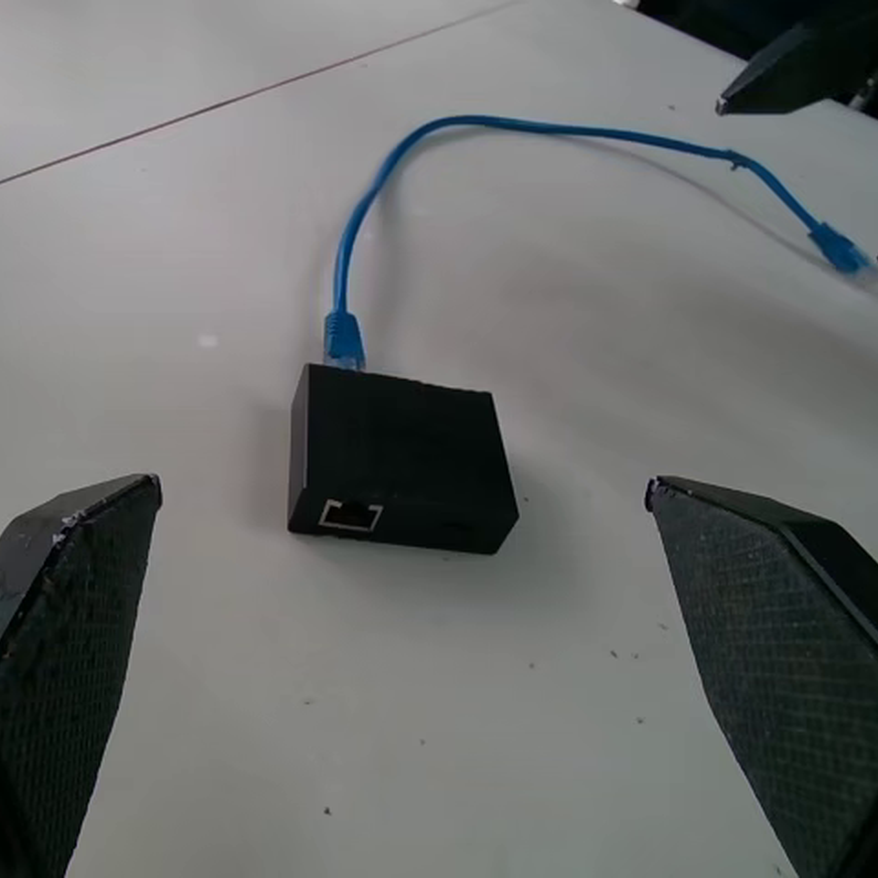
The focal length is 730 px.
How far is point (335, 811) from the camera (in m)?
0.129
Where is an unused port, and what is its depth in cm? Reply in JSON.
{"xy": [344, 516], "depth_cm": 17.6}
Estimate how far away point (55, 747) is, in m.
0.068
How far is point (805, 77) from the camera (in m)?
0.228
